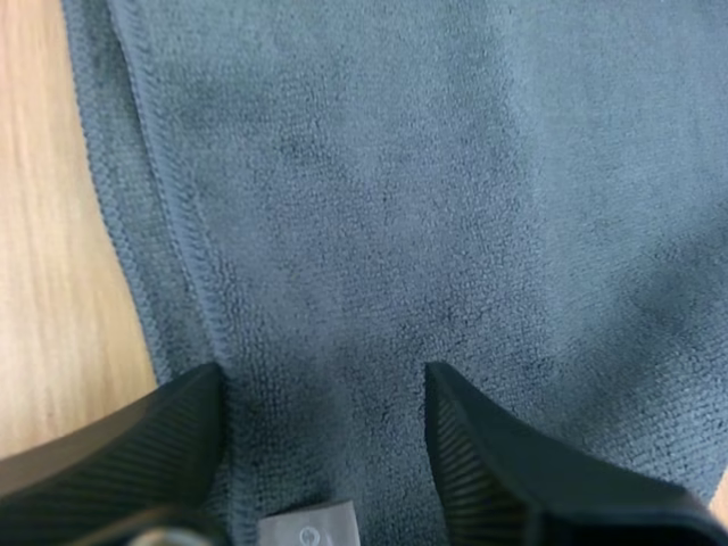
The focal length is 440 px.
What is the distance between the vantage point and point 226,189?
0.11 m

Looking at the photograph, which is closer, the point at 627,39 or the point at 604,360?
the point at 604,360

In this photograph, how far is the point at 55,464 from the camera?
61 millimetres

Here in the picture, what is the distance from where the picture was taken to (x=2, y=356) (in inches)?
4.11

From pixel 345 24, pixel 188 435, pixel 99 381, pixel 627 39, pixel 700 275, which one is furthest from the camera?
pixel 627 39

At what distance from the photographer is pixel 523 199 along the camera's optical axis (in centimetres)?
14.8

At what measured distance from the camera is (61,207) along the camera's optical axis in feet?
0.36

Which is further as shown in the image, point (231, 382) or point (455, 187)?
point (455, 187)

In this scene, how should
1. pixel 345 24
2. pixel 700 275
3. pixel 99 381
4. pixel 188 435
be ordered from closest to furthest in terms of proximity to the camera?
pixel 188 435, pixel 99 381, pixel 345 24, pixel 700 275

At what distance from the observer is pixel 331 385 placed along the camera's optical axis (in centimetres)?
11.7

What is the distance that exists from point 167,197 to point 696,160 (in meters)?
0.22

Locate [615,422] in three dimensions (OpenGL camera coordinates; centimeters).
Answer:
(7.8, -4.8, -14.0)

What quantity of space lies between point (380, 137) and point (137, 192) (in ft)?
0.22

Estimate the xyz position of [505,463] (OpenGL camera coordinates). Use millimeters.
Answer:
(19, -27, -62)

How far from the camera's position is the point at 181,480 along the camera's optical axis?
85 millimetres

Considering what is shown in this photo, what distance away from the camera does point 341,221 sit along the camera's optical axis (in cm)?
12.3

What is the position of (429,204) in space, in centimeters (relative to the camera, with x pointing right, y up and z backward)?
(1.7, 2.1, -13.5)

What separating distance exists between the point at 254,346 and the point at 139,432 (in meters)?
0.04

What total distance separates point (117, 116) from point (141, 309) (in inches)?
1.97

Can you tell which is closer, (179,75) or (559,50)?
(179,75)

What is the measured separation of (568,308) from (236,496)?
11.6 centimetres

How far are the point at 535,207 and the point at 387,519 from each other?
0.11 m

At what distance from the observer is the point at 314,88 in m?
0.12
